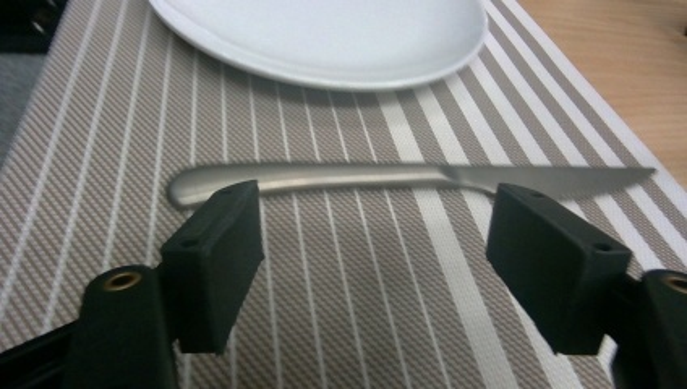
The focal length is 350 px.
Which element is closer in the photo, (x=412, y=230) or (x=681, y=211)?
(x=412, y=230)

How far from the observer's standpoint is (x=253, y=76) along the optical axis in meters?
0.176

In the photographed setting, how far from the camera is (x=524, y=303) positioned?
8.5cm

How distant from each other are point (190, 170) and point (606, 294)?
134mm

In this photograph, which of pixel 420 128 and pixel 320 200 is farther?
pixel 420 128

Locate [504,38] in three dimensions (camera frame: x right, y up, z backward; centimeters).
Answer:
(11.2, 10.9, -24.4)

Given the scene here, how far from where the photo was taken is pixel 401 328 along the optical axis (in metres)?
0.117

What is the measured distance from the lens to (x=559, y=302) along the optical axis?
0.073 metres

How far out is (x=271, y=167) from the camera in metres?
0.145

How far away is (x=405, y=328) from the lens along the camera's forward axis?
11.7 cm

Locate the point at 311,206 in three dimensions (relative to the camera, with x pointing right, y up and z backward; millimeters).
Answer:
(-12, -5, -138)

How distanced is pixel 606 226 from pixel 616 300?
11.4cm

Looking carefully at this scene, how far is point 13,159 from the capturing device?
128 mm

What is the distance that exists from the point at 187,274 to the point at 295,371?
0.185 feet

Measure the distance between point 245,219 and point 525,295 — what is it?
7.0 cm

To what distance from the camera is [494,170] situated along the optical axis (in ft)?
0.544

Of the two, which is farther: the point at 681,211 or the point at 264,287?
the point at 681,211

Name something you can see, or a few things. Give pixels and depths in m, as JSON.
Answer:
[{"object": "steel table knife", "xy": [389, 177], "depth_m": 0.153}, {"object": "white plate", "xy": [324, 38], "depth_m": 0.201}, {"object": "striped placemat", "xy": [357, 308], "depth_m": 0.118}]
